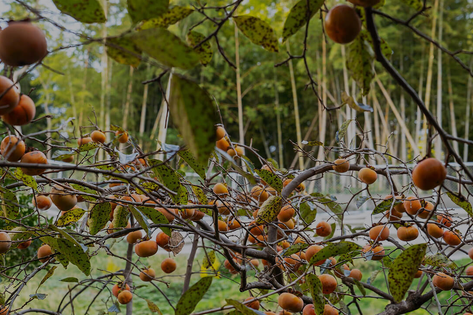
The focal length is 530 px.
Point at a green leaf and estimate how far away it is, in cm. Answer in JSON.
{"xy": [193, 117], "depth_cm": 54.8}
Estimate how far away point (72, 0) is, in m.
0.618
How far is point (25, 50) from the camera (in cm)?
57.5
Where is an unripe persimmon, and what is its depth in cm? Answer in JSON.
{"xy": [20, 44], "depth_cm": 57.2}
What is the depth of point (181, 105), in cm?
55.0
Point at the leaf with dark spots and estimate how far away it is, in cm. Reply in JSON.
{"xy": [166, 50], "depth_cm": 53.9}
